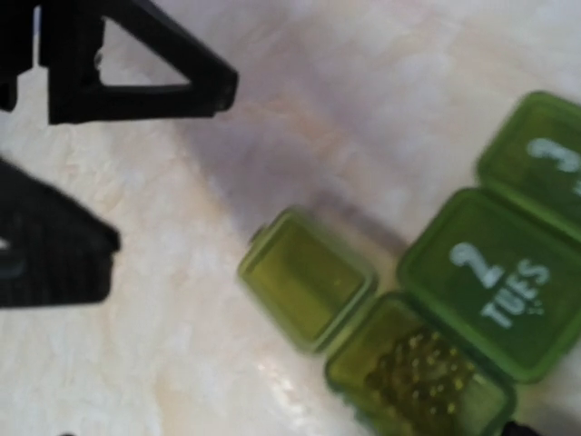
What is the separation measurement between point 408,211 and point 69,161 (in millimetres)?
233

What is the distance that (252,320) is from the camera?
0.500 ft

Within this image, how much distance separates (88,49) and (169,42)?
0.04m

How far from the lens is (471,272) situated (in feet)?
0.31

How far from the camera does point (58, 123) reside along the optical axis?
0.554 feet

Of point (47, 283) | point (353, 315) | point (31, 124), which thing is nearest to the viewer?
point (47, 283)

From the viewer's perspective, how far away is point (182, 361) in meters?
0.16

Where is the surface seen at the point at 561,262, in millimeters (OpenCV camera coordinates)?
(54, 9, 83)

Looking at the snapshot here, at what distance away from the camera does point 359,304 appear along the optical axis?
112mm

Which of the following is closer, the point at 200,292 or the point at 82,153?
the point at 200,292

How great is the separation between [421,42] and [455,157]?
5.1 centimetres

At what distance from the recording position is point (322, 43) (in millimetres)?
185

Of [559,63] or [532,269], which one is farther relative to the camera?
[559,63]

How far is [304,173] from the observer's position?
0.16m

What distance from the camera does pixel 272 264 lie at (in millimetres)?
133

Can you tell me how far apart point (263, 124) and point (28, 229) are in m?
0.13

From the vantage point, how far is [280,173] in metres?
0.17

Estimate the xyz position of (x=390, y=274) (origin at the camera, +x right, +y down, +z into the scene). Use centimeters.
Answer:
(3.0, 1.6, 13.1)

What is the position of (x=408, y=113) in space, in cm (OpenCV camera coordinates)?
(4.0, -3.5, 14.8)

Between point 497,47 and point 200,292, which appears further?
point 200,292

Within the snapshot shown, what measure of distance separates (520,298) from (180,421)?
0.12m

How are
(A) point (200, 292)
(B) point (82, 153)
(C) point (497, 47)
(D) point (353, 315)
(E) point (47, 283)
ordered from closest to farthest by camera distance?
(E) point (47, 283), (D) point (353, 315), (C) point (497, 47), (A) point (200, 292), (B) point (82, 153)
